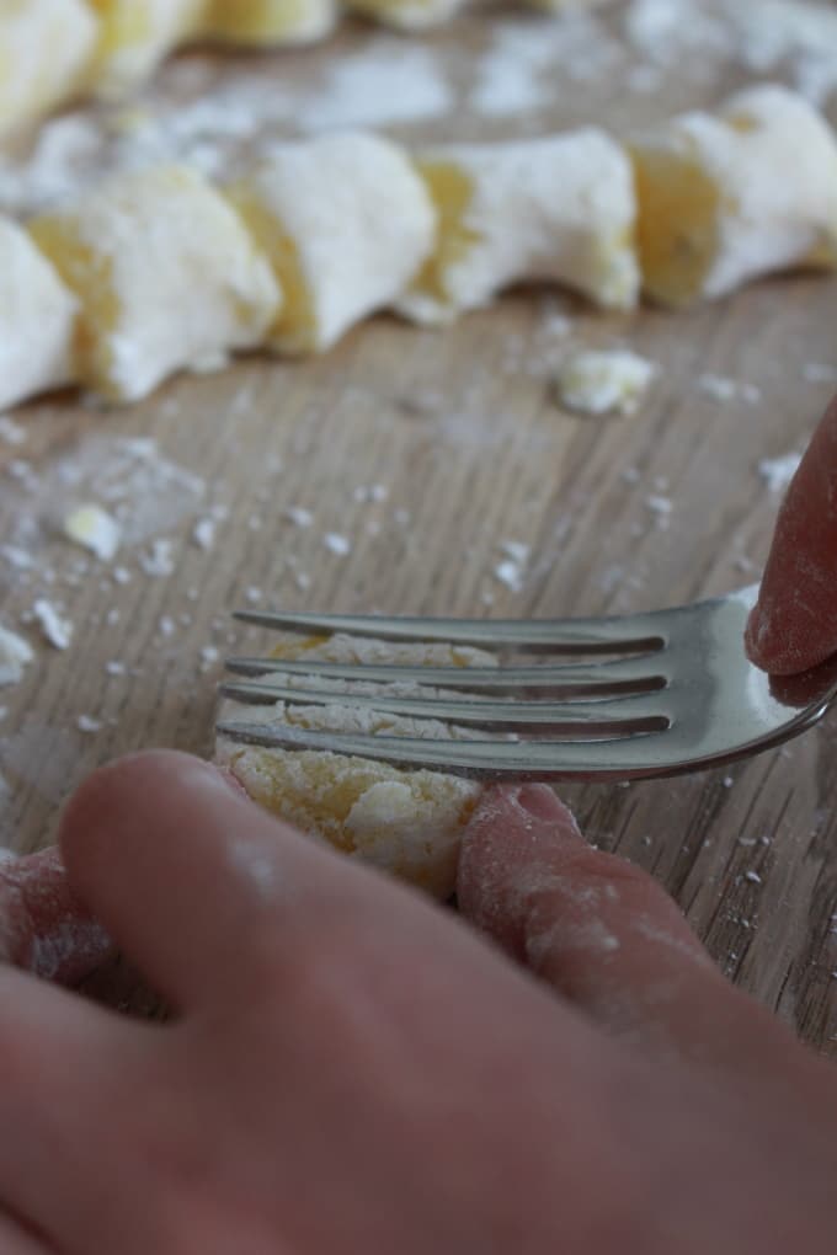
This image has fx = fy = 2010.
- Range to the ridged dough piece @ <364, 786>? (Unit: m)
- 0.180 m from the camera.
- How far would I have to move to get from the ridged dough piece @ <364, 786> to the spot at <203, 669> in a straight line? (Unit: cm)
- I'd say 3.6 cm.
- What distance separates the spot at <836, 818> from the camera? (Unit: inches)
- That's 7.8 in.
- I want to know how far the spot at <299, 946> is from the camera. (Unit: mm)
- That's 138 mm.
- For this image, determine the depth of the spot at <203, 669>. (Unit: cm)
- The depth is 21.0 cm.
